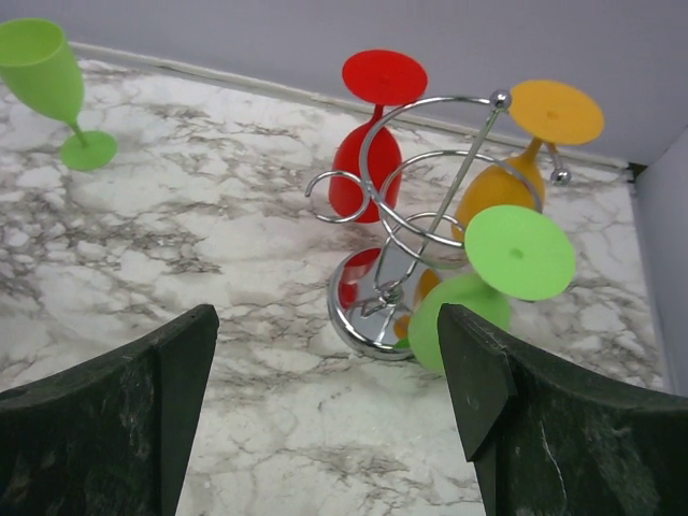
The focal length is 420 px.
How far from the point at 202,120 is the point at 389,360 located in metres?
0.455

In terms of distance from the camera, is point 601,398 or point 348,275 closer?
point 601,398

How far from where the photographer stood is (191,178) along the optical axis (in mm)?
590

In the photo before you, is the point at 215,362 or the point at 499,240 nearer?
the point at 499,240

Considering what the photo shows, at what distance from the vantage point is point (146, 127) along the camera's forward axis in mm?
629

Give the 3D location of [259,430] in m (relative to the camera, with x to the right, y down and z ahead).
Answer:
(-0.089, 0.176, 0.436)

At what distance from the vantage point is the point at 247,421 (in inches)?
17.27

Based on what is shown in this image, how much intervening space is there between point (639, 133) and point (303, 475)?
0.690 meters

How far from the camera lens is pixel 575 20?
538 millimetres

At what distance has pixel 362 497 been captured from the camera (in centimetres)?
41.4

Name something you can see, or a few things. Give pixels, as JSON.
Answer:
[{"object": "red glass", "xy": [349, 157]}, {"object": "green glass", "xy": [428, 327]}, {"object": "orange glass", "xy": [501, 194]}]

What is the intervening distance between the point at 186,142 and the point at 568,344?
0.589 m

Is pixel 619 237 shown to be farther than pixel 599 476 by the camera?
Yes

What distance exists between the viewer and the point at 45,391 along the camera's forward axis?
75mm

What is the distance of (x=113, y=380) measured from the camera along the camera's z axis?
83mm

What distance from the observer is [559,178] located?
0.301 meters

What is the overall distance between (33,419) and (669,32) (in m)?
0.721

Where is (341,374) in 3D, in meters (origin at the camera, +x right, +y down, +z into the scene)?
(-0.005, 0.128, 0.473)
